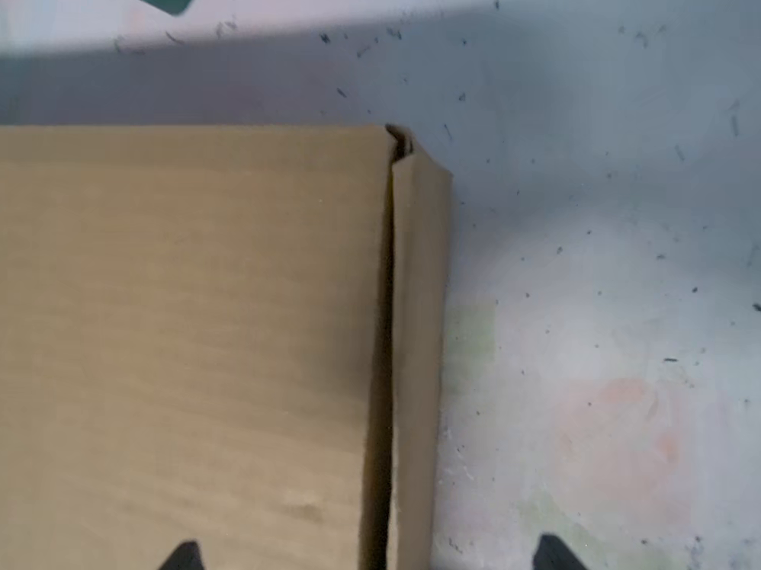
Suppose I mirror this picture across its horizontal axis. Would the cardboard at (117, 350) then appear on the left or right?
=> left
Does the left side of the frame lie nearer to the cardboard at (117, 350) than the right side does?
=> yes
